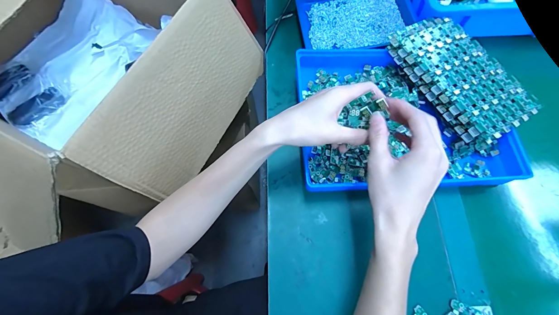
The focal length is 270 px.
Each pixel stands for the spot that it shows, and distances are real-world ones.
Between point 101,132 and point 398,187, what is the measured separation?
358mm

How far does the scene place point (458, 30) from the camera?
0.44 m

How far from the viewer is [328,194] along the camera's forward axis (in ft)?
1.35

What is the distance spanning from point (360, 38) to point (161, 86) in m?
0.38

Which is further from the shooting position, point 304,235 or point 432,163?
point 304,235

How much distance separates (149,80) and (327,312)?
1.298ft

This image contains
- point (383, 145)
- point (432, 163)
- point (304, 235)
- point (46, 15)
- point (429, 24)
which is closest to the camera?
point (432, 163)

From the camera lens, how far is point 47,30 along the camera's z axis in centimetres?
65.6

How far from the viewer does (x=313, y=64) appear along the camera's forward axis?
18.16 inches

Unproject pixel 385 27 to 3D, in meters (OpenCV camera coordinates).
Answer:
(0.207, -0.254, 0.527)

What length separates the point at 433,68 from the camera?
1.324 ft

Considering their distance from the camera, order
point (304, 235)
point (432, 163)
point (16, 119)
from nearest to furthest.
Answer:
point (432, 163) → point (304, 235) → point (16, 119)

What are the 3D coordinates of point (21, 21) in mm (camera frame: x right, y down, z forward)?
(-577, -304, 603)

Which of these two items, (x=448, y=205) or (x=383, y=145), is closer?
(x=383, y=145)

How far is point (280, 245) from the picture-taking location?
0.40m

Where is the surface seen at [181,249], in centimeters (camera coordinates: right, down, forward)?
(-13.2, 12.5, 36.4)

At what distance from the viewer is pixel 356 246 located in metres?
0.38

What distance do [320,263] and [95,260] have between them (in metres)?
0.27

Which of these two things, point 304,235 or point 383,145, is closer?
point 383,145

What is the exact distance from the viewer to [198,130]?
0.45 metres

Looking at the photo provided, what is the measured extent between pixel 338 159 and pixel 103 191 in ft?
2.29

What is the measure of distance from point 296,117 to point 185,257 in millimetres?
961

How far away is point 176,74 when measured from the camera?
404 mm
